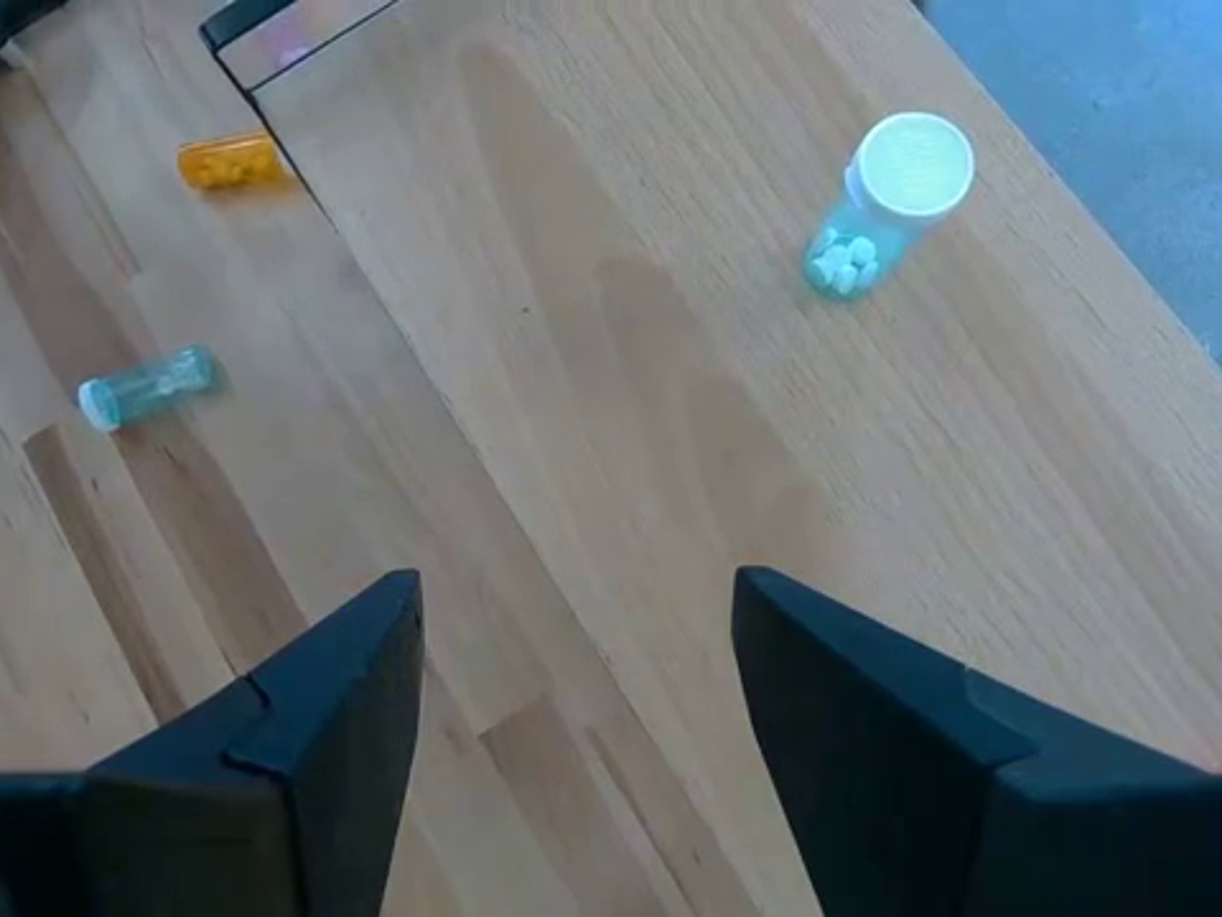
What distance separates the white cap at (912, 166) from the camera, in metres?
0.192 metres.

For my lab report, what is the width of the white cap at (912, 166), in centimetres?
2.6 centimetres.

